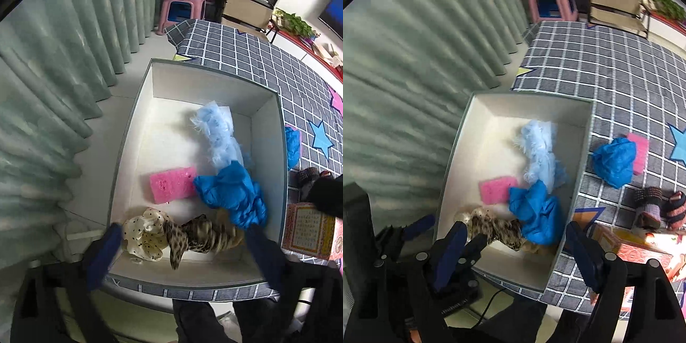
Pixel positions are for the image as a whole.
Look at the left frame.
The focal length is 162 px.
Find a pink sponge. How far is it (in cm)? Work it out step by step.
Position in the image: (172, 186)
Edges: (171, 169), (177, 199)
Size in the image = sqrt((177 - 171)^2 + (199 - 169)^2) = 31 px
True size ≈ 4.5 cm
Depth = focal length * true size / size in the image = 162 * 4.5 / 31 = 23.5 cm
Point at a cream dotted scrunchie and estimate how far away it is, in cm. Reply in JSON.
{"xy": [146, 236], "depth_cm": 19.4}
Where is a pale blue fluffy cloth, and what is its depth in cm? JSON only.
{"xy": [218, 132], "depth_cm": 23.6}
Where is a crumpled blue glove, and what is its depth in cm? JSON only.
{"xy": [234, 194], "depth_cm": 19.1}
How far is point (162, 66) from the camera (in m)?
0.19
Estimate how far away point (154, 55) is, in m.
0.94
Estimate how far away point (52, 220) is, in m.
0.58
